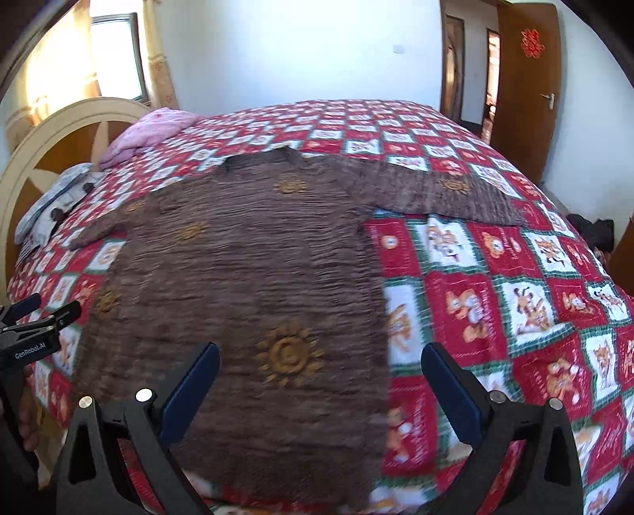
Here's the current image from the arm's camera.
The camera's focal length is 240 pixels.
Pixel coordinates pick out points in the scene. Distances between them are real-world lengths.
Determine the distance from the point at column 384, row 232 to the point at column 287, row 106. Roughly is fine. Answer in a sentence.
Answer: It comes to 118 centimeters.
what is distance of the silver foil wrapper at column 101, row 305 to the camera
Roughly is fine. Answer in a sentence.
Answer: No silver foil wrapper in view, so I can't say.
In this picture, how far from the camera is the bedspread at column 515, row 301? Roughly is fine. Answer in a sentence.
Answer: Its depth is about 19 centimeters.
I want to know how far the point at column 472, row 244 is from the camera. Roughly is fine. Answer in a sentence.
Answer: The point at column 472, row 244 sits about 24 centimeters away.
